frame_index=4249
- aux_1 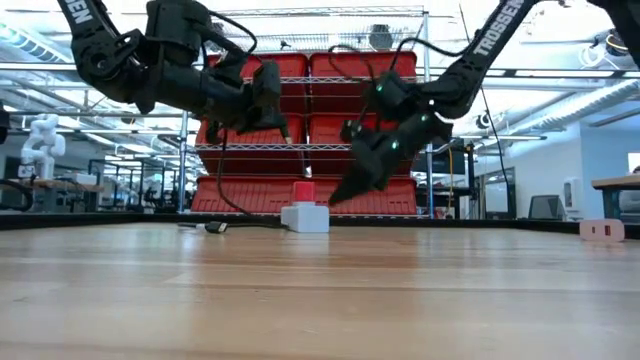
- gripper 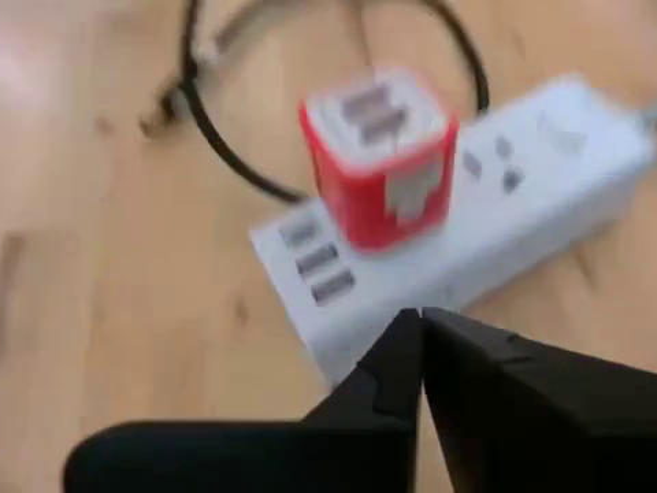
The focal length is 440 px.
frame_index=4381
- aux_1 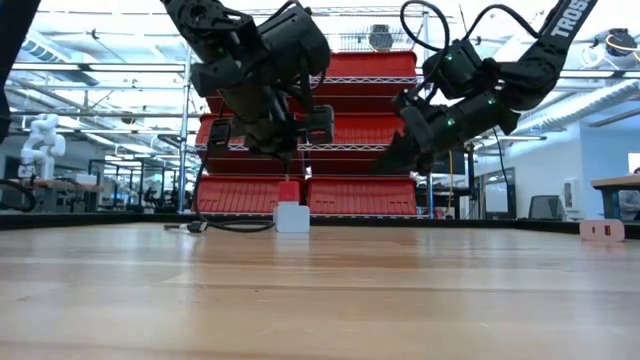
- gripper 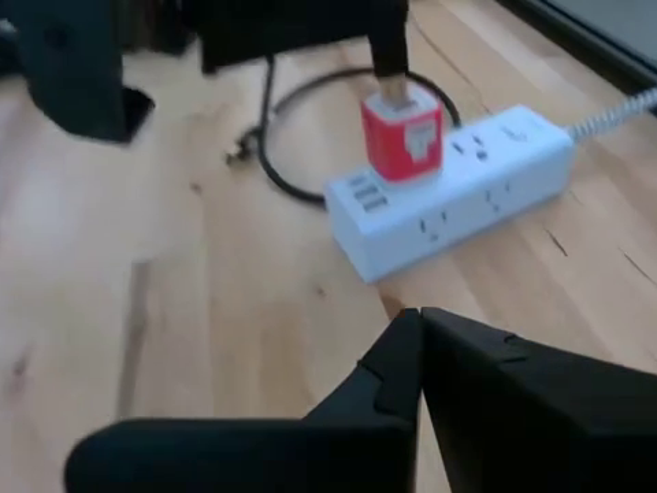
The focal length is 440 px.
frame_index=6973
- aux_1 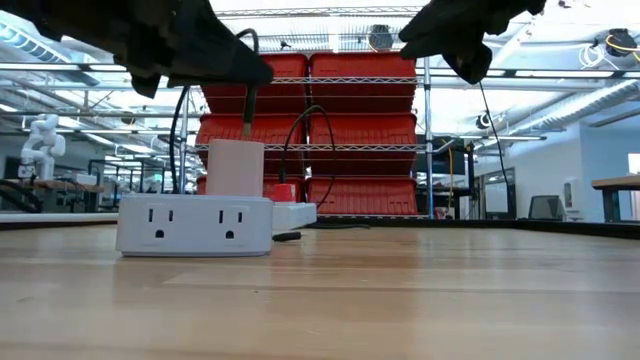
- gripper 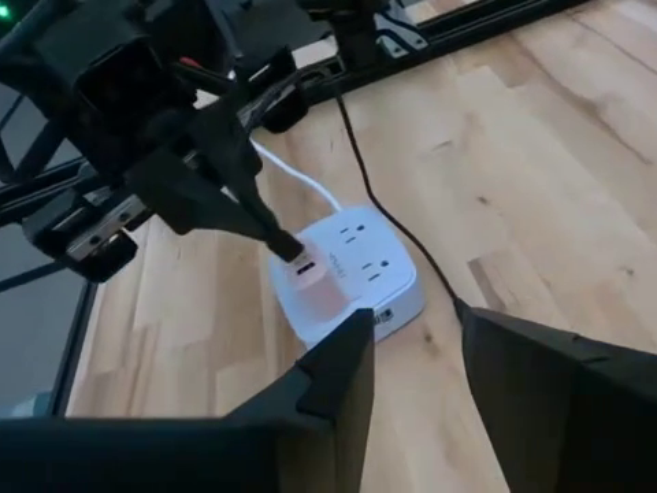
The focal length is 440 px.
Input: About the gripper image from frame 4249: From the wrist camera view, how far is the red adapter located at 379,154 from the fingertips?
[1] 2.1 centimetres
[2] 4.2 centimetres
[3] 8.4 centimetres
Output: [2] 4.2 centimetres
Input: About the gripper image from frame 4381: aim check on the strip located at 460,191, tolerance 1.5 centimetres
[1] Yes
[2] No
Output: [2] No
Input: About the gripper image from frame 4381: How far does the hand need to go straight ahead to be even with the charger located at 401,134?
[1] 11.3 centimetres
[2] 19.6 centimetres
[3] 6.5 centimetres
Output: [1] 11.3 centimetres
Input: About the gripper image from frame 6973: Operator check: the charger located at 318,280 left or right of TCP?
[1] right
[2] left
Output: [2] left
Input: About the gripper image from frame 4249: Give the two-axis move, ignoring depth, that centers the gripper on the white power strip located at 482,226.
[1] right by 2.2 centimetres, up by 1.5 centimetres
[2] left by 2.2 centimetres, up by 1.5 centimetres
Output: [1] right by 2.2 centimetres, up by 1.5 centimetres
